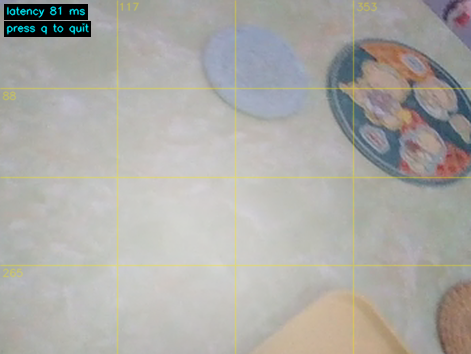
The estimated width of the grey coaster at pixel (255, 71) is eleven centimetres.
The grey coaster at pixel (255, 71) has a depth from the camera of fifty-one centimetres.
